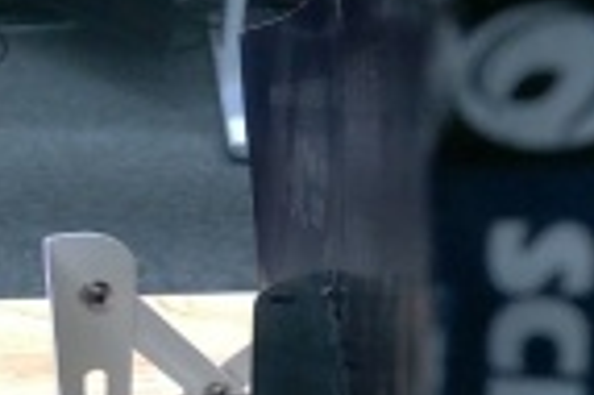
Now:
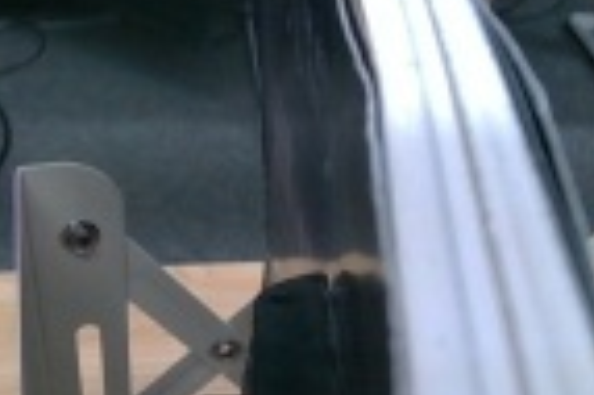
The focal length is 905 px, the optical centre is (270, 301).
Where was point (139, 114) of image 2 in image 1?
[101, 121]
